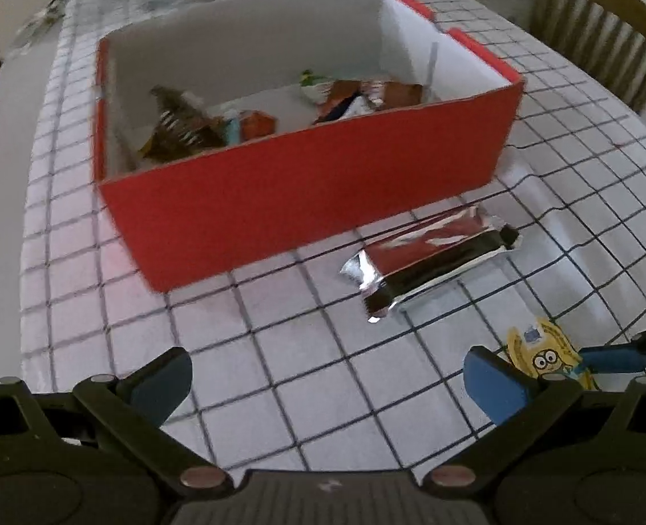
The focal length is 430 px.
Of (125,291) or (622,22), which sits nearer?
(125,291)

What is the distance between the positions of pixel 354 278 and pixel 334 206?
0.161 feet

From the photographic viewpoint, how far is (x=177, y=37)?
329mm

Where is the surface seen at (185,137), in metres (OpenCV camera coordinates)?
(-0.091, -0.082, 0.264)

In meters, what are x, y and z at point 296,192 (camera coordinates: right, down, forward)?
(-0.016, -0.041, 0.247)

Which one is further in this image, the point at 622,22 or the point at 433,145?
the point at 622,22

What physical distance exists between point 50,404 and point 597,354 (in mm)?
269

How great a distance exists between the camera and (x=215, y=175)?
0.211 m

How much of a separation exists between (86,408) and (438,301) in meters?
0.236

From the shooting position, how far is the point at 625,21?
0.757m

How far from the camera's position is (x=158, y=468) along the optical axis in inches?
2.41

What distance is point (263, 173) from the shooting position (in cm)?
22.4

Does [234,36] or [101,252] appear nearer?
[101,252]

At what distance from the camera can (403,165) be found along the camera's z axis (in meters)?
0.265

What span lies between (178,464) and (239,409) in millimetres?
181

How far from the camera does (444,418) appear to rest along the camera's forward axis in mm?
231

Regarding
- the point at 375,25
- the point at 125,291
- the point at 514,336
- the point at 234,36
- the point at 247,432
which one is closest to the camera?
the point at 247,432

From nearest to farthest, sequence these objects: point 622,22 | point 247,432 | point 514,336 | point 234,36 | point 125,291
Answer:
1. point 247,432
2. point 514,336
3. point 125,291
4. point 234,36
5. point 622,22

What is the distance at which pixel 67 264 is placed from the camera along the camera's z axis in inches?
11.46

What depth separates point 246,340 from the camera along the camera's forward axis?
0.260m

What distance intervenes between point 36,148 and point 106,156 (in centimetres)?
25.7

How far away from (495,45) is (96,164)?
520 mm

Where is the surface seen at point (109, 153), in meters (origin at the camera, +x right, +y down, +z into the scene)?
(-0.125, -0.063, 0.222)
